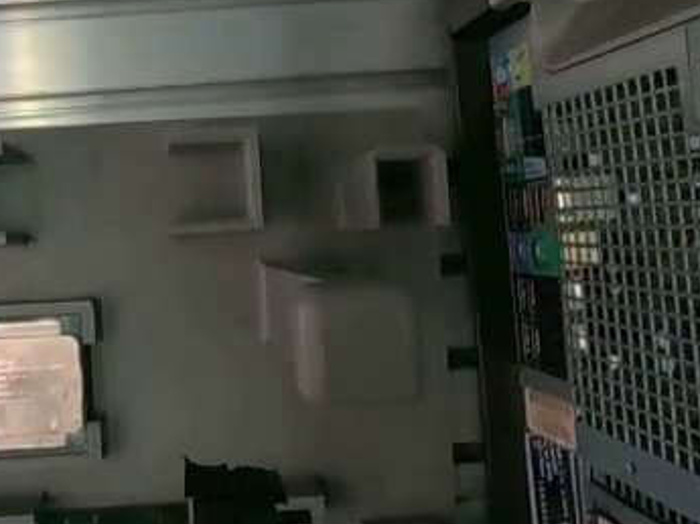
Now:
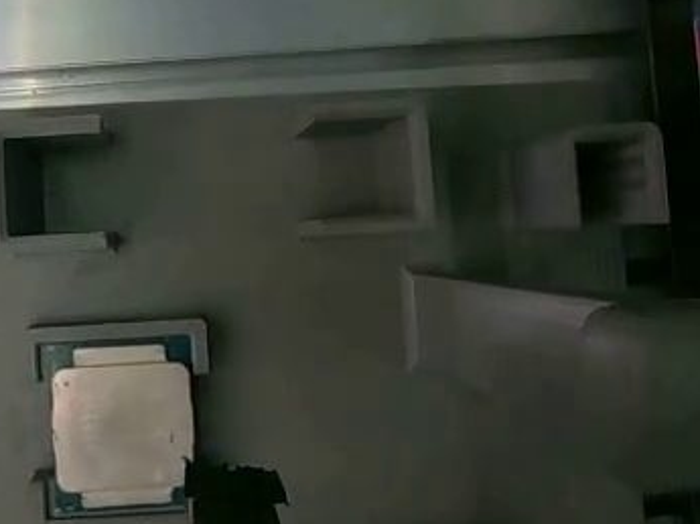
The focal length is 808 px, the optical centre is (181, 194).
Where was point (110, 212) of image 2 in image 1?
[21, 215]
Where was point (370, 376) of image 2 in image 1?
[230, 348]
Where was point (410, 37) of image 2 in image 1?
[268, 73]
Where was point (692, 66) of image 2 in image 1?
[490, 97]
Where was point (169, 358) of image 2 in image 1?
[63, 332]
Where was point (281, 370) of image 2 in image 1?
[158, 343]
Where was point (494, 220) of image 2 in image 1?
[332, 222]
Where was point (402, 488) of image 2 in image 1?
[256, 438]
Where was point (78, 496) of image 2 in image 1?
out of view
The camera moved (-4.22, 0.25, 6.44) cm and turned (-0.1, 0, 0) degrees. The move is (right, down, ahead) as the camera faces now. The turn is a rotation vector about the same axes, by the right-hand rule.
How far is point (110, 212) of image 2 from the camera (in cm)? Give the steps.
Match in image 1: (21, 215)
Lens distortion: small
Corrected for the turn = (21, 215) rotated by (0.1, 0, 0) degrees = (21, 214)
Disparity in x = 21 - 110 = -89 px
Pixels from centre = 21 - 181 = -160 px
Depth = (focal length × move right - pixels from centre × move ahead) / disparity = (808 × (-4.22) - (-160) × 6.44) / (-89) = (-3409.76 - (-1030.4)) / (-89) = -2379.36 / (-89) = 26.7 cm
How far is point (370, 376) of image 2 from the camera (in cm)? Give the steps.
Match in image 1: (230, 348)
Lens distortion: small
Corrected for the turn = (230, 348) rotated by (0.1, 0, 0) degrees = (230, 347)
Disparity in x = 230 - 370 = -140 px
Pixels from centre = 230 - 181 = 49 px
Depth = (focal length × move right - pixels from centre × move ahead) / disparity = (808 × (-4.22) - 49 × 6.44) / (-140) = (-3409.76 - 315.56) / (-140) = -3725.32 / (-140) = 26.6 cm
